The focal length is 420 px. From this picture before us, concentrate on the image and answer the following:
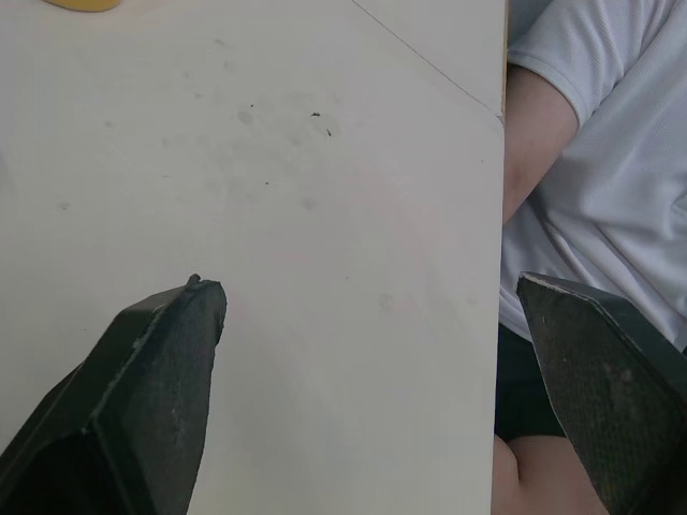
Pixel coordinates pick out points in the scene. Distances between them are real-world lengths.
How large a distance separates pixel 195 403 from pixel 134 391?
0.022 m

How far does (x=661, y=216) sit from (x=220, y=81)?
49.2cm

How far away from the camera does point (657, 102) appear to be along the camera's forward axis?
458mm

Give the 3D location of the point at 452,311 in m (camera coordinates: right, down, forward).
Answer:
(0.059, 0.030, 0.231)

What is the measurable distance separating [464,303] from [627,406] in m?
0.177

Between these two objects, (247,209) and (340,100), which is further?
(340,100)

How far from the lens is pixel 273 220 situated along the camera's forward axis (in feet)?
0.646

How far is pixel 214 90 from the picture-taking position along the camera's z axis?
21.3cm

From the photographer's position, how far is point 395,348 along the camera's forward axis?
198mm

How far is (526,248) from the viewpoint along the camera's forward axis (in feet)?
1.830

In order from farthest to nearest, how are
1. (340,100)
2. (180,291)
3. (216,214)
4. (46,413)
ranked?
(340,100)
(216,214)
(180,291)
(46,413)

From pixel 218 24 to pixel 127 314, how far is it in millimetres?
217

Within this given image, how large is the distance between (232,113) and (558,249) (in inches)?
18.17

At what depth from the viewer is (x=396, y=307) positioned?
210 millimetres

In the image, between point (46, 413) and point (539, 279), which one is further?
point (539, 279)

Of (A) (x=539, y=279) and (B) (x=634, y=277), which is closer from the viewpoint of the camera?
(A) (x=539, y=279)

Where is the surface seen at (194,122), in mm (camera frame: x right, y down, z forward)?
(-70, -63, 199)

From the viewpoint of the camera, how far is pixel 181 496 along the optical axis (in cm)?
7.0

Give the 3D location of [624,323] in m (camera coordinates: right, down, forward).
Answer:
(0.045, 0.011, 0.068)

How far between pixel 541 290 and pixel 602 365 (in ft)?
0.081

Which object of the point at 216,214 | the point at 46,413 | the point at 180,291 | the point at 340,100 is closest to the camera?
the point at 46,413

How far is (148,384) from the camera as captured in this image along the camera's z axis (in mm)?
62

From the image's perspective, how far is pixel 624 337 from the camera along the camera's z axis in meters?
0.066
